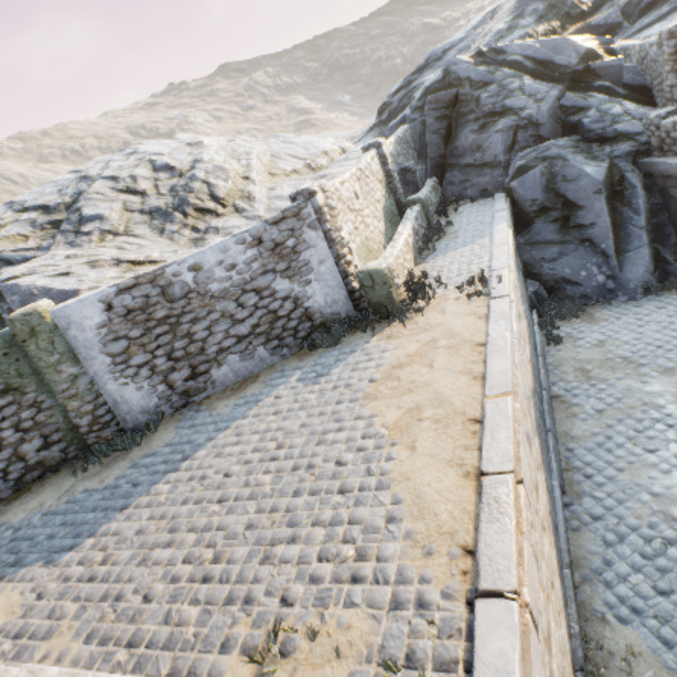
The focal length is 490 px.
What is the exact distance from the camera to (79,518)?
8.52 m

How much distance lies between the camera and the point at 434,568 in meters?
5.04

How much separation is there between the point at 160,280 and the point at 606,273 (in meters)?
12.3

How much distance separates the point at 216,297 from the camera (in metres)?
10.2

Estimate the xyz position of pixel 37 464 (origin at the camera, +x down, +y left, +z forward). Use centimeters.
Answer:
(249, 609, 1032)

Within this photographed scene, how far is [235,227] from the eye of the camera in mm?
15326

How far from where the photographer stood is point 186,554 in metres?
6.68

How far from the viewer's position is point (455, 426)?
22.1 ft

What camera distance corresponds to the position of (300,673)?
4.69 meters

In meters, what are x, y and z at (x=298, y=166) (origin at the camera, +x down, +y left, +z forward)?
(-7.73, 1.74, 21.10)

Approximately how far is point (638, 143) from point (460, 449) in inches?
493

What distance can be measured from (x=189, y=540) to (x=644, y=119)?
16.1 m

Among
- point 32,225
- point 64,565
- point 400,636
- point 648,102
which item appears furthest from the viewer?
point 32,225

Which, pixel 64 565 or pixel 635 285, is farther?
pixel 635 285

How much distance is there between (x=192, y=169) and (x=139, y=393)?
10861 mm

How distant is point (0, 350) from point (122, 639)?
6187 mm

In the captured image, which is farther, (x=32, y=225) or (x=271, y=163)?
(x=271, y=163)

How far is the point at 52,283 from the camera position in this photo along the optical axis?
11.7 metres

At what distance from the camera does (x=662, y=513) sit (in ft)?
26.6

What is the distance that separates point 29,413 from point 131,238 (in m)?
7.15

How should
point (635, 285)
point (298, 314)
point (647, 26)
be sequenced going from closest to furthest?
point (298, 314) → point (635, 285) → point (647, 26)

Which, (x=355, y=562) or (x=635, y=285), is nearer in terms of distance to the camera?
(x=355, y=562)

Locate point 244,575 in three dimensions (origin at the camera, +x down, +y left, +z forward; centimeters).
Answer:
(272, 109, 596)
